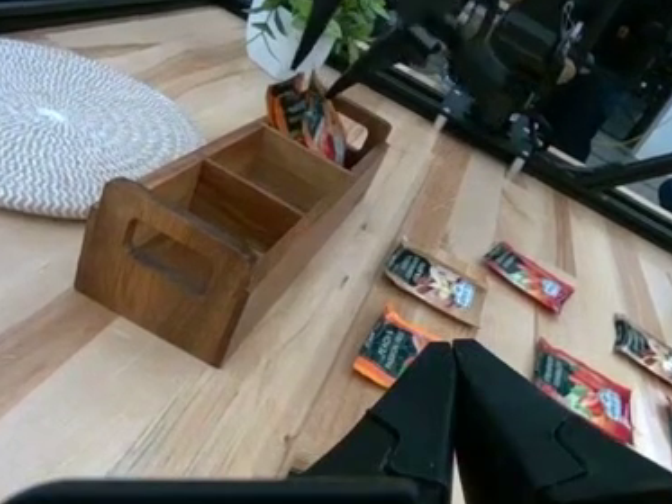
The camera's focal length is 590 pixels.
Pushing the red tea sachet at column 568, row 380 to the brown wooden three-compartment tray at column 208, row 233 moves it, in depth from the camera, closer
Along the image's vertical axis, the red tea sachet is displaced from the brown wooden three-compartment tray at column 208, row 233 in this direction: down.
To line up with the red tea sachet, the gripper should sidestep right.
